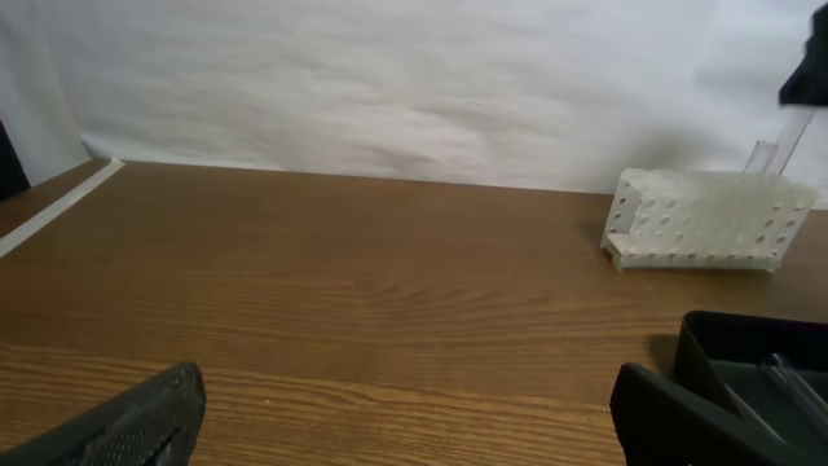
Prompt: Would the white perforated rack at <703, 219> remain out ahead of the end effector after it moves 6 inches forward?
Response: Yes

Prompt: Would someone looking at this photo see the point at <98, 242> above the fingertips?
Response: Yes.

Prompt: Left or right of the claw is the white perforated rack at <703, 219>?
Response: Right, judging by the image.

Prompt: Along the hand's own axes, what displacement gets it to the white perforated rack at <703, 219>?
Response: Go 11.1 inches to the right, 4.0 inches down and 13.1 inches forward.

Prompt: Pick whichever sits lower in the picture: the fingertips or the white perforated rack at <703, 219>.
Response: In the picture, the fingertips appear lower than the white perforated rack at <703, 219>.

